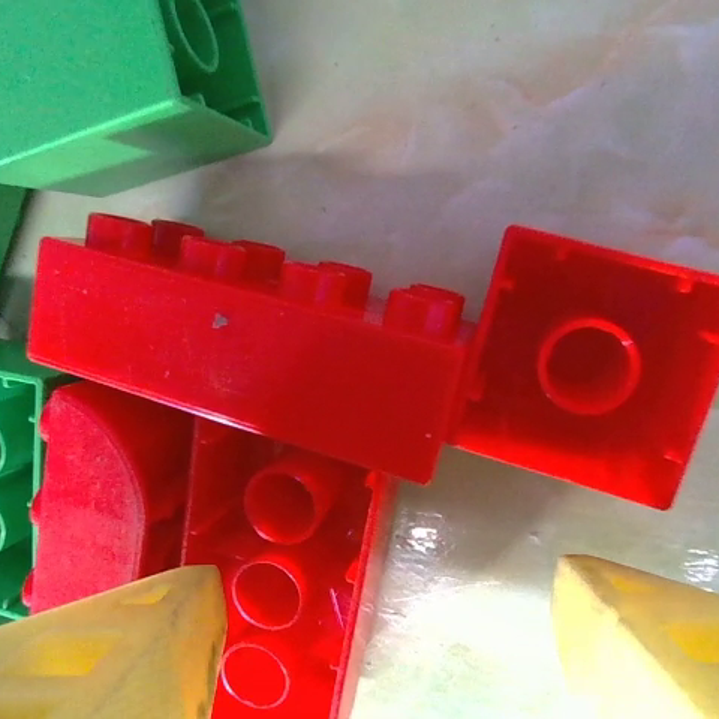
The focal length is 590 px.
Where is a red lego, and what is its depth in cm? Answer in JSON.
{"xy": [584, 381], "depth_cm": 8.2}
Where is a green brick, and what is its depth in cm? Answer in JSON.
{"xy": [71, 96], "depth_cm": 7.9}
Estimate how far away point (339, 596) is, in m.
0.097
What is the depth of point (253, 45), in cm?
10.4
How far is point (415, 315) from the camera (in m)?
0.077
